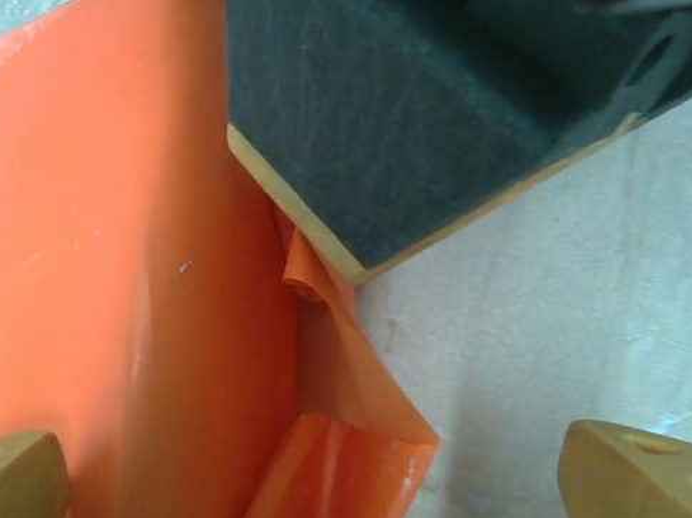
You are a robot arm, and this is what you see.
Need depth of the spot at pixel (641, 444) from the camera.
Approx. 8.5 cm.
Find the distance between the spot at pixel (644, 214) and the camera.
Approx. 13.8 cm.
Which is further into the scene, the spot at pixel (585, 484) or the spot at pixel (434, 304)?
The spot at pixel (434, 304).
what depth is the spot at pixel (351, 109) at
Approx. 7.2 cm.
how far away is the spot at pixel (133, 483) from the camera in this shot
Approx. 9.1 cm.
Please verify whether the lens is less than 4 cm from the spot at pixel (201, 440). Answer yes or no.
No.
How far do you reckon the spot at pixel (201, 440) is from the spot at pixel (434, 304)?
Approx. 7.4 cm.
